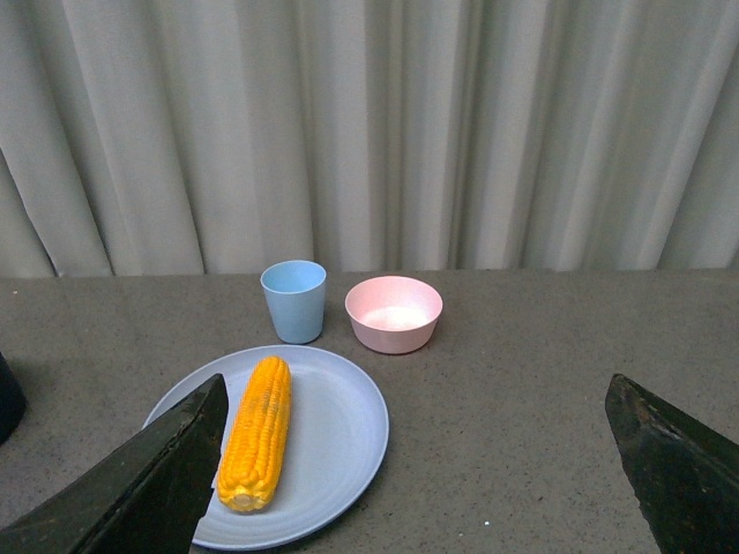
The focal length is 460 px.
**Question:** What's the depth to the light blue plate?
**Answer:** 439 mm

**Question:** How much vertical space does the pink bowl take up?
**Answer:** 45 mm

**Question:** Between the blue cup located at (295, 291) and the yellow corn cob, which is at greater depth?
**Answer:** the blue cup

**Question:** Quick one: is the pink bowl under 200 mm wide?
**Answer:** yes

